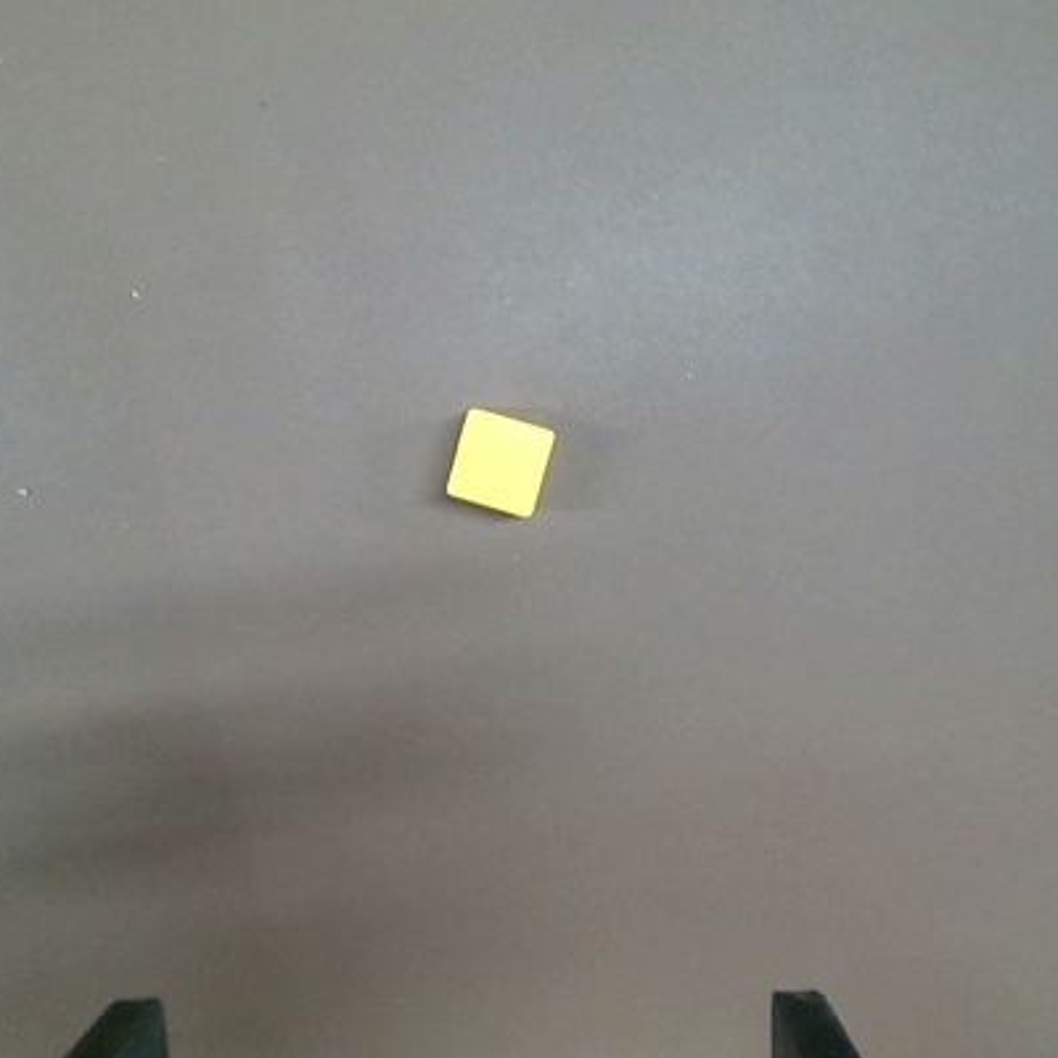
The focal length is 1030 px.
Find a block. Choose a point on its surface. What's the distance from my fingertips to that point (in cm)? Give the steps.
Where the fingertips would meet: pixel (470, 1011), depth: about 16.4 cm
Block: pixel (498, 464), depth: about 58.8 cm
Forward = object depth - fingertip depth = 58.8 - 16.4 = 42.4 cm
Right of the fingertips: about -1.2 cm
Down from the fingertips: about -16.0 cm
Distance = sqrt(forward^2 + right^2 + down^2) = sqrt(42.4^2 + (-1.2)^2 + (-16.0)^2) = 45.3 cm
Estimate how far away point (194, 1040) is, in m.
0.705
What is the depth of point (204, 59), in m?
0.567
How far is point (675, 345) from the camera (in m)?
0.608
